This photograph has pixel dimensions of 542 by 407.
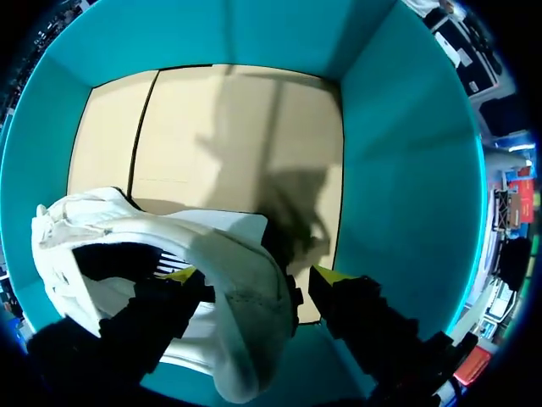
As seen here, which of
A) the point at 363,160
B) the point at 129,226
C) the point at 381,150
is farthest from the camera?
the point at 363,160

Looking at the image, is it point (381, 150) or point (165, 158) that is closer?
point (381, 150)

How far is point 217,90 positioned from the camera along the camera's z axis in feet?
0.497

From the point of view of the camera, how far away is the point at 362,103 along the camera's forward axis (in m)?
0.124

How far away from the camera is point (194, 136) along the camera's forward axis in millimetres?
151

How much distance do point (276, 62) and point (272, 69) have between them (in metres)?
0.011

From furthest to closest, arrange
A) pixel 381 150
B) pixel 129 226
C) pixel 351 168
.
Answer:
pixel 351 168
pixel 381 150
pixel 129 226

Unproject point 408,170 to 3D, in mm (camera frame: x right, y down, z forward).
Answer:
(83, -19, 78)

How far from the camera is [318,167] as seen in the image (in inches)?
6.31

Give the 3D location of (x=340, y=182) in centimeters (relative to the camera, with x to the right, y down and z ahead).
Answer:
(7.2, -2.0, 16.3)

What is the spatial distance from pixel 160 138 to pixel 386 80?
0.204 meters

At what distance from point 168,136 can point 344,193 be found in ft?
0.584

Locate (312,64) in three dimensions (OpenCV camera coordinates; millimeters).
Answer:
(48, -144, 140)

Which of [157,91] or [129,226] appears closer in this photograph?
[129,226]

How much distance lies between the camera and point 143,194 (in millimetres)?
147

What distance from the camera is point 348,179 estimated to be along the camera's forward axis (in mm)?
152

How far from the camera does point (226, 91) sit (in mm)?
152

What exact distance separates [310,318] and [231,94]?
24.6 centimetres

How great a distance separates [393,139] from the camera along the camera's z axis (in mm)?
91

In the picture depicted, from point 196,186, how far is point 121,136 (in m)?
0.116

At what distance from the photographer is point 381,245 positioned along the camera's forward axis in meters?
0.098

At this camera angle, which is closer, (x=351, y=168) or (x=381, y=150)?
(x=381, y=150)

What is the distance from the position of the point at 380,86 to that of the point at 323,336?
0.227 metres
